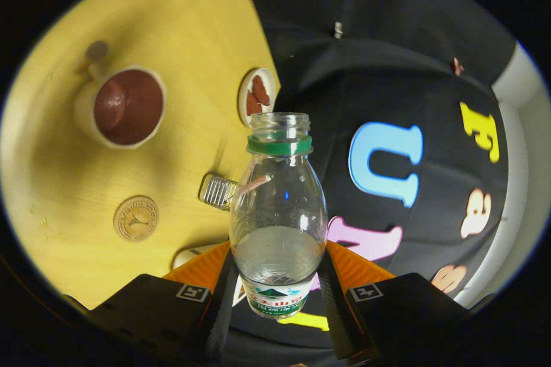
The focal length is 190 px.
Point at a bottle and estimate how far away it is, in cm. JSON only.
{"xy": [279, 221], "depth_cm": 9.2}
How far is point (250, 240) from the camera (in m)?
0.096
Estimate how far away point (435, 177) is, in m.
0.578
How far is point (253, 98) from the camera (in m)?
0.564
